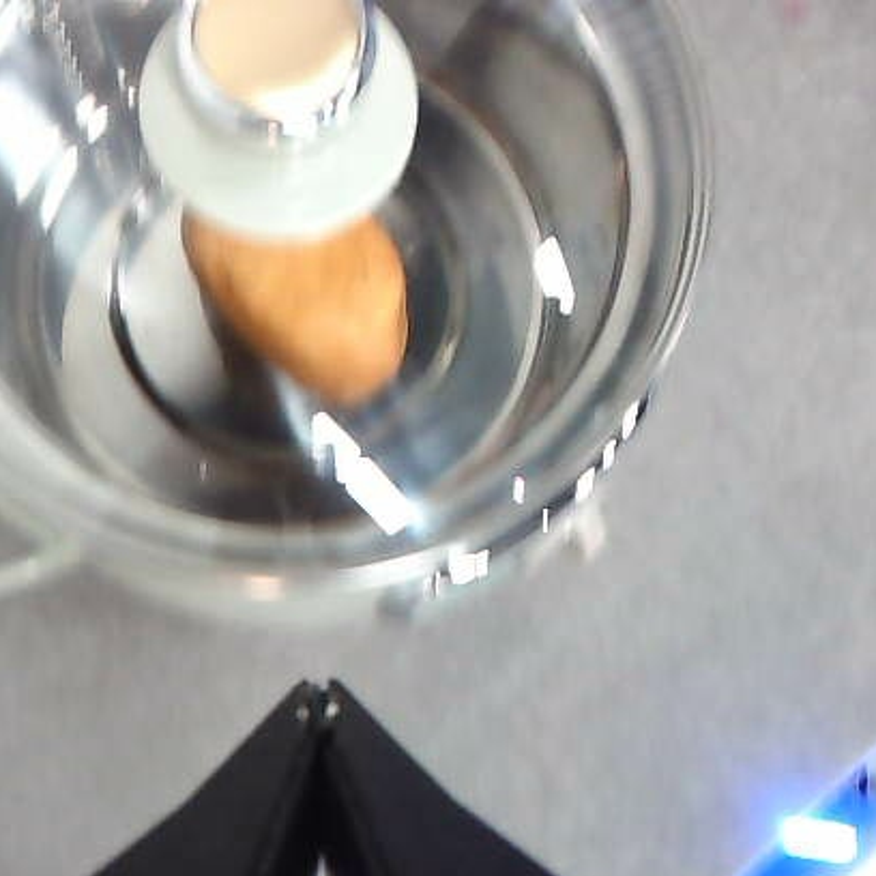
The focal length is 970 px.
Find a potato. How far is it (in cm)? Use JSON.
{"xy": [297, 303], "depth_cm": 30.3}
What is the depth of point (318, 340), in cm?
32.2
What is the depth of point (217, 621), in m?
0.402
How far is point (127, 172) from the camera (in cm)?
36.4
